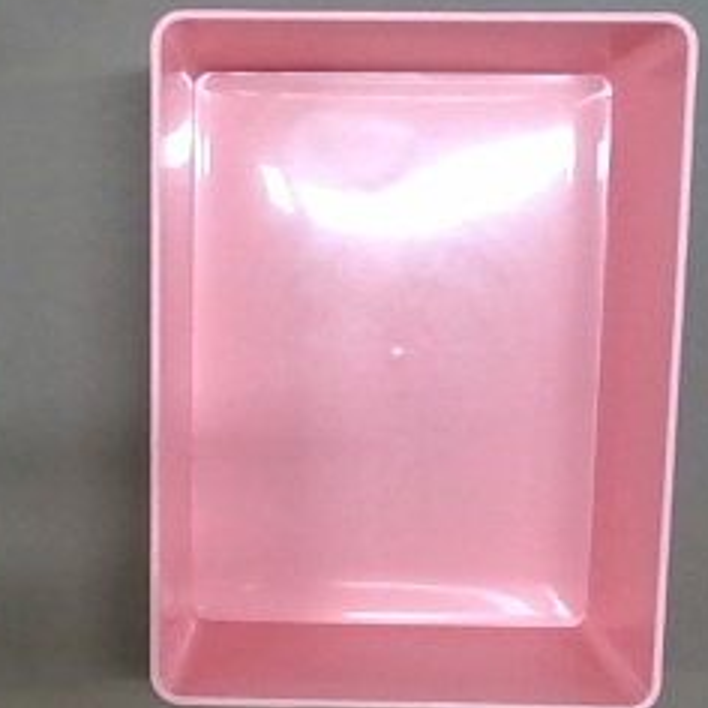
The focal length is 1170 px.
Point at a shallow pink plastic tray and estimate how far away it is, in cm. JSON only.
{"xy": [421, 211], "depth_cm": 61.6}
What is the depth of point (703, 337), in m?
0.62
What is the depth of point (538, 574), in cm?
64.0
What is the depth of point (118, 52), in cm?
61.3
